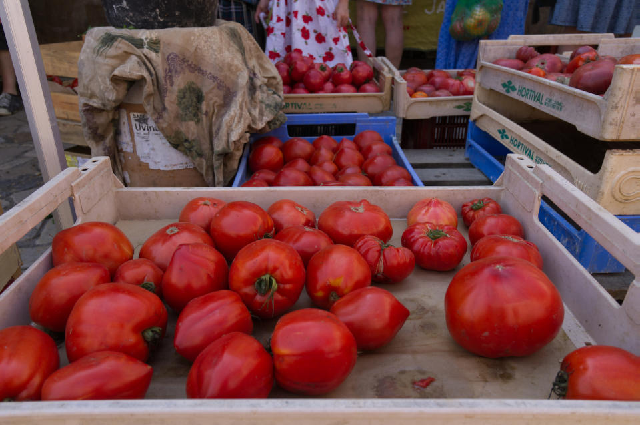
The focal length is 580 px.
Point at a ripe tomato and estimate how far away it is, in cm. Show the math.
Position in the image: (502, 308)
Edge pixels: (445, 302), (563, 314)
Size in the image = √((563 − 445)² + (314 − 302)²) = 119 px
True size ≈ 12.4 cm
Distance = focal length × true size / size in the image = 580 × 12.4 / 119 = 60.4 cm
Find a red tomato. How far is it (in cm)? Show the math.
Position in the image: (99, 379)
Edge pixels: (42, 386), (153, 372)
Size in the image = √((153 − 42)² + (386 − 372)²) = 112 px
True size ≈ 10.4 cm
Distance = focal length × true size / size in the image = 580 × 10.4 / 112 = 53.9 cm
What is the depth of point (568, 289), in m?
0.68
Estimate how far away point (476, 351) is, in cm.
61.1
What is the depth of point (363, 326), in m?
0.60
